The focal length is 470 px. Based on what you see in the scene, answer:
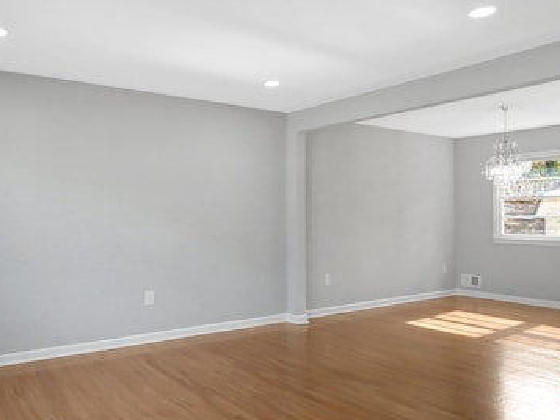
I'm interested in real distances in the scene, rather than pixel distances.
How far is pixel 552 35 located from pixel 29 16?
3.43 metres

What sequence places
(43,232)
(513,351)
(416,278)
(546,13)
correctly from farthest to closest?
(416,278) > (513,351) > (43,232) > (546,13)

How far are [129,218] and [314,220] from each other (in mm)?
2512

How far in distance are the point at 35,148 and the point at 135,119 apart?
101 cm

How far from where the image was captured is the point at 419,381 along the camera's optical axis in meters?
3.75

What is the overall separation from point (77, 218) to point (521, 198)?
645cm

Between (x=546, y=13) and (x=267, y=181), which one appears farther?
(x=267, y=181)

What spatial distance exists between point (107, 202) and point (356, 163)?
355cm

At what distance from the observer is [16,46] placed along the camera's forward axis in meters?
3.12

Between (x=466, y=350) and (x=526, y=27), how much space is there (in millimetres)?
2838

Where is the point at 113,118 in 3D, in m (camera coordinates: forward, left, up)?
(4.22, 1.57, 0.87)

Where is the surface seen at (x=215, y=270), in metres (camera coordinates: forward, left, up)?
(4.97, 0.71, -0.65)

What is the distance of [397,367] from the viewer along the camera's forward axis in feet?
13.4

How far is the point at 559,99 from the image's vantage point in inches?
218

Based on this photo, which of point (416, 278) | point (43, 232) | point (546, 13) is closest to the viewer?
point (546, 13)

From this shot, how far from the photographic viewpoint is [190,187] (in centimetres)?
478

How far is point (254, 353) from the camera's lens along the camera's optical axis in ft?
14.0

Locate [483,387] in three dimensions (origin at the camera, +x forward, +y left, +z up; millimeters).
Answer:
(3681, -1450, -1303)

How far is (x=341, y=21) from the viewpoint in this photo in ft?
10.1

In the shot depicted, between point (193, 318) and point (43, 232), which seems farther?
point (193, 318)

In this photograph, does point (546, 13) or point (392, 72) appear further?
point (392, 72)

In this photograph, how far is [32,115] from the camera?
3.73 m

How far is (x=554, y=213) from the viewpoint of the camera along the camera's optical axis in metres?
7.29
